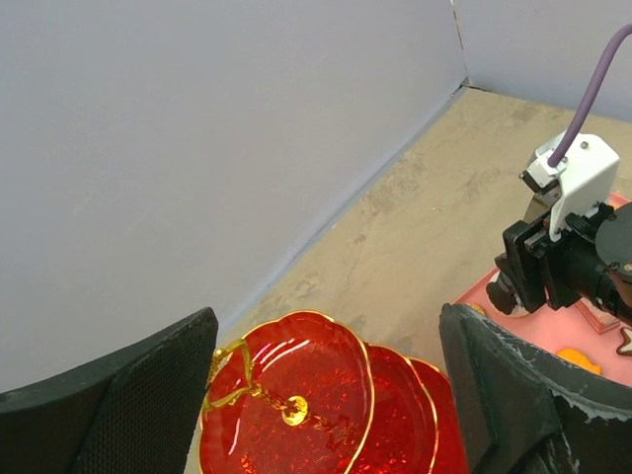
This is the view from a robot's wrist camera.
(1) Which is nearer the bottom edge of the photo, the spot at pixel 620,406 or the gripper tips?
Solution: the spot at pixel 620,406
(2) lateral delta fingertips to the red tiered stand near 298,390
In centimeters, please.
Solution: 4.2 left
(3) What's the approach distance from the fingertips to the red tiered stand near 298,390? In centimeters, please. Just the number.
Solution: 6.6
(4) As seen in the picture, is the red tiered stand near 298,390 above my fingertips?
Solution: no
